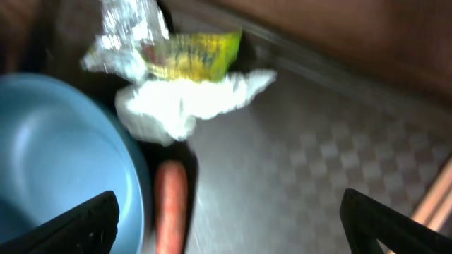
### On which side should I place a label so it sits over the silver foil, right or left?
Left.

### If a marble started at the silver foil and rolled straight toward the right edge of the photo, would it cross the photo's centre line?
Yes.

